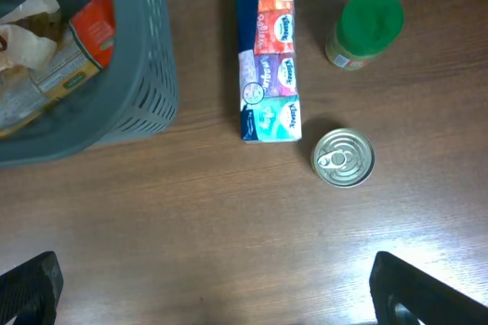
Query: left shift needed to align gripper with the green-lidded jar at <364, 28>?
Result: no
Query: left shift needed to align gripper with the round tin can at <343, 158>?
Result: no
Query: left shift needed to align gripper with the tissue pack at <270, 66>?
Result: no
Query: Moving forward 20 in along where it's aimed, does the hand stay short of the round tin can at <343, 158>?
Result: no
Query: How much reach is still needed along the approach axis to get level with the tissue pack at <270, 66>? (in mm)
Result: approximately 313 mm
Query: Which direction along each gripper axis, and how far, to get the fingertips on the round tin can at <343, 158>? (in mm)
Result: 159 mm to the right, then 90 mm down, then 279 mm forward
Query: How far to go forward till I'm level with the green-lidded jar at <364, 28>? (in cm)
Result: approximately 29.4 cm
